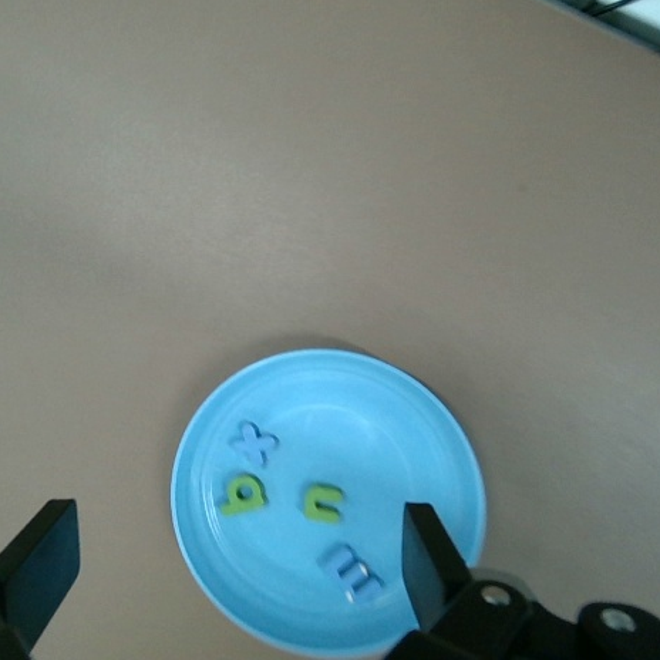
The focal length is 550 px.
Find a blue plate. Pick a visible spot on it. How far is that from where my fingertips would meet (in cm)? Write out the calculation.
Where the fingertips would meet: pixel (240, 533), depth ≈ 16.4 cm
Blue plate: pixel (303, 457), depth ≈ 37.5 cm
Forward = object depth − fingertip depth = 37.5 − 16.4 = 21.1 cm
Right of the fingertips ≈ 3.0 cm
Down from the fingertips ≈ 2.8 cm
Distance = √(forward² + right² + down²) = √(21.1² + 3.0² + 2.8²) = 21.5 cm
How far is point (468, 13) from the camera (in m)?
0.354
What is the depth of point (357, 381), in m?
0.361
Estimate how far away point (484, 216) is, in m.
0.356
